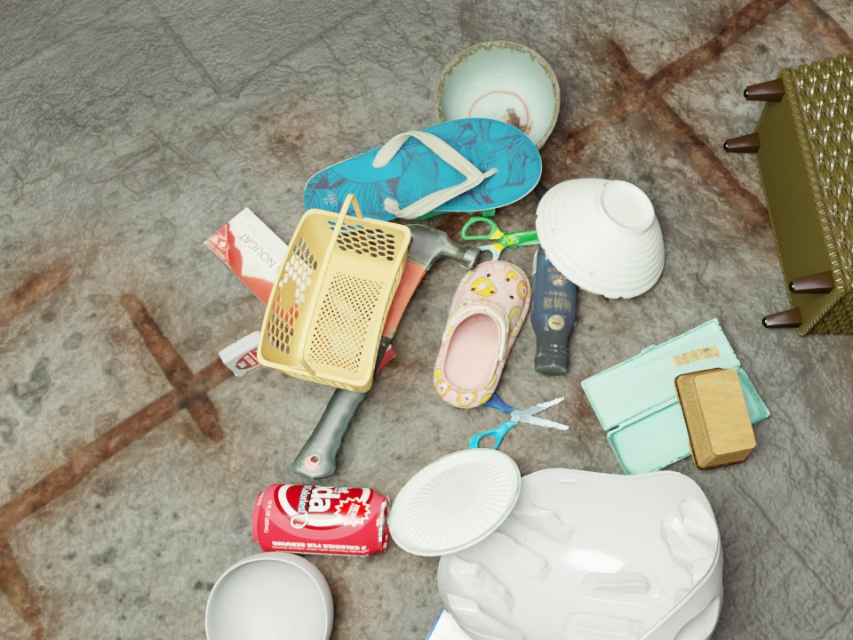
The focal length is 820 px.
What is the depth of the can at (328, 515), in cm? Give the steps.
Edges: (252, 517), (387, 524)
True span ≈ 15.1 cm
Apparent span = sqrt((387 - 252)^2 + (524 - 517)^2) = 135 px
Distance = focal length * true span / apparent span = 820 * 15.1 / 135 = 91.7 cm
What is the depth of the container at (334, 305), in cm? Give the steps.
Edges: (354, 195), (302, 380)
True span ≈ 20.5 cm
Apparent span = sqrt((354 - 302)^2 + (380 - 195)^2) = 192 px
Distance = focal length * true span / apparent span = 820 * 20.5 / 192 = 87.6 cm
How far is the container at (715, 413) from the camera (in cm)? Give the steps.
Edges: (704, 370), (727, 465)
True span ≈ 11.0 cm
Apparent span = sqrt((727 - 704)^2 + (465 - 370)^2) = 98 px
Distance = focal length * true span / apparent span = 820 * 11.0 / 98 = 92.0 cm
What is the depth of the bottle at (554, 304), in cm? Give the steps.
Edges: (542, 249), (540, 373)
True span ≈ 15.1 cm
Apparent span = sqrt((542 - 540)^2 + (373 - 249)^2) = 124 px
Distance = focal length * true span / apparent span = 820 * 15.1 / 124 = 99.9 cm
